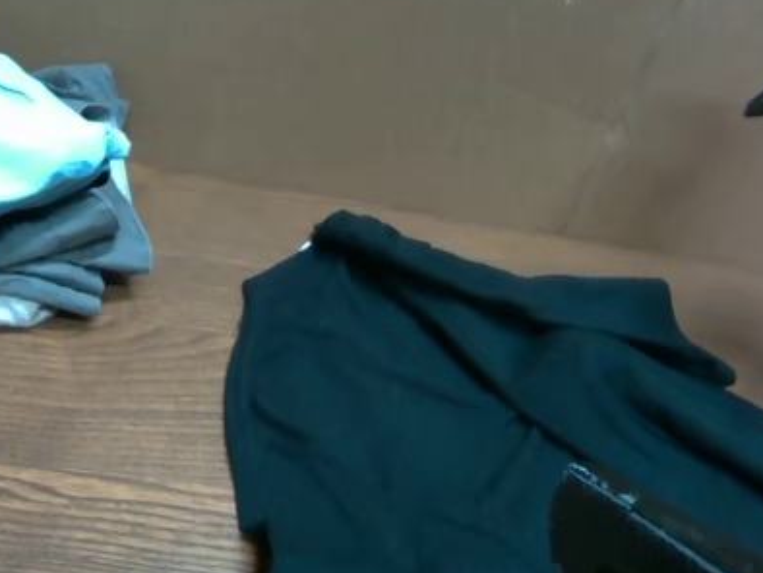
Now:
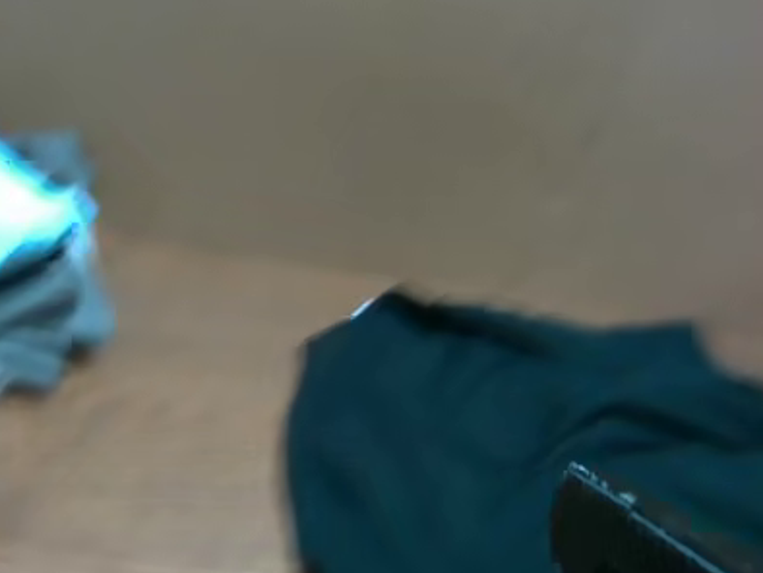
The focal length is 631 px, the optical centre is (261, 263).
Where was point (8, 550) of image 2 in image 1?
[54, 468]
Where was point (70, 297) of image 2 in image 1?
[111, 224]
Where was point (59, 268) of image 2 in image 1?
[101, 193]
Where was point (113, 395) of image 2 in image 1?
[153, 325]
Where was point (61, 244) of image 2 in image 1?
[103, 169]
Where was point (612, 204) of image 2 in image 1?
[672, 140]
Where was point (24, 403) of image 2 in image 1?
[68, 330]
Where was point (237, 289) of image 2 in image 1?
[276, 223]
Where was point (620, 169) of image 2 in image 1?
[684, 103]
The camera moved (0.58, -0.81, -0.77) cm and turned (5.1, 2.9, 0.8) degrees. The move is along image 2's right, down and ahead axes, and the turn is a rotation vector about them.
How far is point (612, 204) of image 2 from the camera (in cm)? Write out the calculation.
In image 1: (672, 140)
Lens distortion: small
With the camera's turn undone = (672, 140) rotated by (-5.1, -2.9, -0.8) degrees = (622, 195)
Parallax in x = 622 − 612 = 10 px
Pixels from centre = 622 − 261 = 361 px
Depth = (focal length × move right − pixels from centre × move ahead) / parallax = (631 × 0.58 − 361 × (-0.77)) / 10 = (365.98 − (-277.97)) / 10 = 643.95 / 10 = 64.4 cm
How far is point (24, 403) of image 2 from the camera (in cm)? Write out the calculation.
In image 1: (68, 330)
Lens distortion: small
With the camera's turn undone = (68, 330) rotated by (-5.1, -2.9, -0.8) degrees = (31, 392)
Parallax in y = 392 − 403 = -11 px
Pixels from centre = 392 − 263 = 129 px
Depth = (focal length × move down − pixels from centre × move ahead) / parallax = (631 × (-0.81) − 129 × (-0.77)) / (-11) = (-511.11 − (-99.33)) / (-11) = -411.78 / (-11) = 37.4 cm
